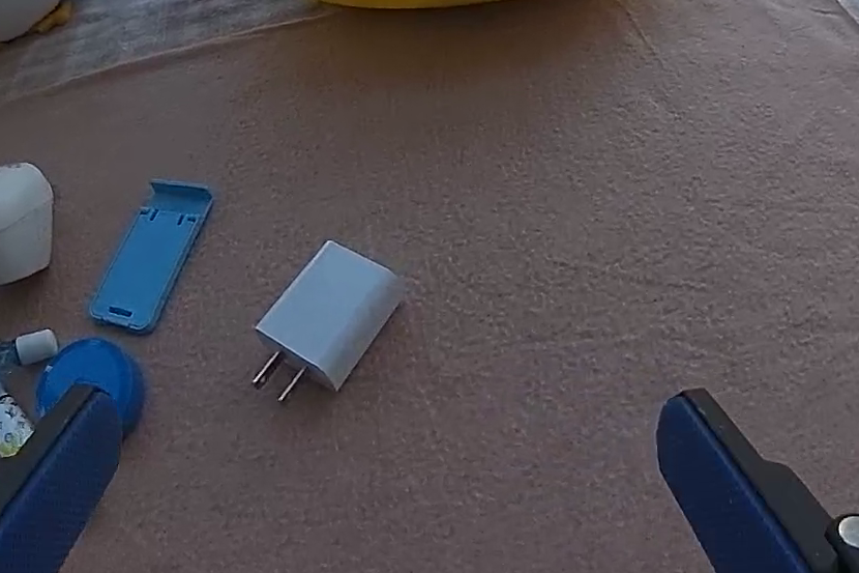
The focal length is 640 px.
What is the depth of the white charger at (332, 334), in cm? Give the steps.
Physical size ≈ 3.8 cm
Opposite edges: (279, 297), (363, 356)
Size in the image = sqrt((363 - 279)^2 + (356 - 297)^2) = 103 px
Depth = focal length * physical size / size in the image = 640 * 3.8 / 103 = 23.6 cm
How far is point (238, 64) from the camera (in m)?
0.37
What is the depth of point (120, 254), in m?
0.29
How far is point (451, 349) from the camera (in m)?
0.24
